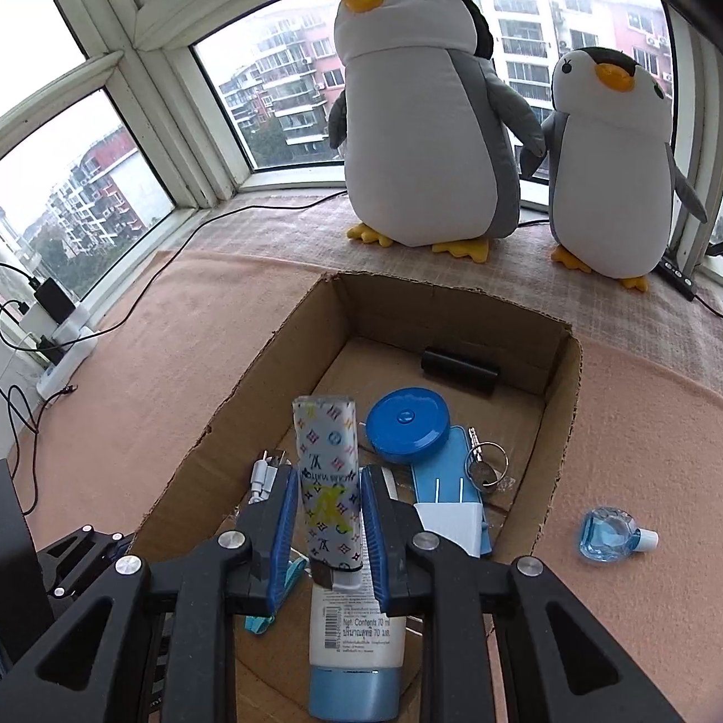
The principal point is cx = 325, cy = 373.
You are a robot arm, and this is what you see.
Where in 3D space is the patterned lighter, relative to the camera? Use the camera axes x right, y down, z forward and give the answer in metres.
Answer:
(-0.001, 0.012, 0.113)
